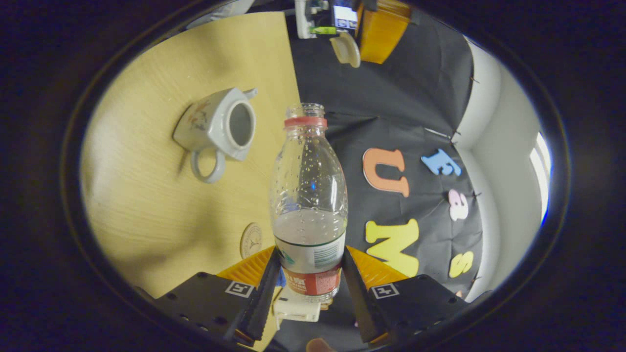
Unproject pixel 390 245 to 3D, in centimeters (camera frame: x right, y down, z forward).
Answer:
(35.5, 27.4, 61.6)

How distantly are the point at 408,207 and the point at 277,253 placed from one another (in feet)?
2.380

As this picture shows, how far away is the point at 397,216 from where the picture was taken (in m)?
0.663

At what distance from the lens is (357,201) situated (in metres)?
0.685

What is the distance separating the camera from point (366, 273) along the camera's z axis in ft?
0.316

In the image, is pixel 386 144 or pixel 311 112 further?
pixel 386 144

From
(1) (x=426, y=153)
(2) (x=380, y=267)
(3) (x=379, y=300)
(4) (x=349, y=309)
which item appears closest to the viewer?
(3) (x=379, y=300)

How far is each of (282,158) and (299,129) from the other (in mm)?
27

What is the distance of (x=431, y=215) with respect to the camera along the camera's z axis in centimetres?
64.3

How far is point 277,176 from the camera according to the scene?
0.361 feet

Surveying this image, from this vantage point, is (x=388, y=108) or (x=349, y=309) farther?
(x=388, y=108)

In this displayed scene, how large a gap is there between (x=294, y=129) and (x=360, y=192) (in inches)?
24.93

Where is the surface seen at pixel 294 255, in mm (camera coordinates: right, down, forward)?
(-13, 58, 118)

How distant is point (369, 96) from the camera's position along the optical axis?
70.4cm

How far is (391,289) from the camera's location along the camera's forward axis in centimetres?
6.8

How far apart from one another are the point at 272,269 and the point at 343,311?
65.7 cm

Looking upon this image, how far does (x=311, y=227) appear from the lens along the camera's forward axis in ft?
0.362

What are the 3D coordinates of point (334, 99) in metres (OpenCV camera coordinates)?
(0.130, -0.559, 0.737)

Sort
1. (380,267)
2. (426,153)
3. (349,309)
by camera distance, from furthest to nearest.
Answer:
1. (426,153)
2. (349,309)
3. (380,267)

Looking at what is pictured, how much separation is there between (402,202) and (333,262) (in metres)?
0.687

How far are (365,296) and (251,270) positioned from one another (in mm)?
82

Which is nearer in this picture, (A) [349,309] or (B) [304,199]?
(B) [304,199]

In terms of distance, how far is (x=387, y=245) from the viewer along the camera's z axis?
61.9cm
